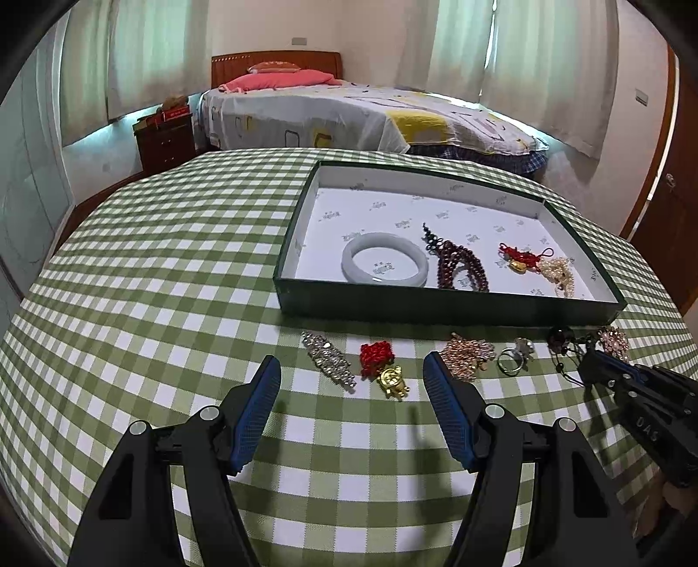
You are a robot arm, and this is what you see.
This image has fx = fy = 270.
Does the bed at <349, 114> lie beyond 100 cm of the camera? Write 1 for yes and 0 for no.
0
From the camera's point of view, is the round table at <153, 284> more than 9.9 cm away? Write 1 for yes and 0 for no.
1
Along the viewing direction, how far away is the point at <195, 90> (cm)?
140.0
What distance separates the point at <431, 362> from the camera (cm)?
10.8
Work out how far the crystal brooch at <330, 360> is from the point at <497, 141>. Use cm.
112.2
please estimate depth for the point at <171, 328>
Use cm.
15.8
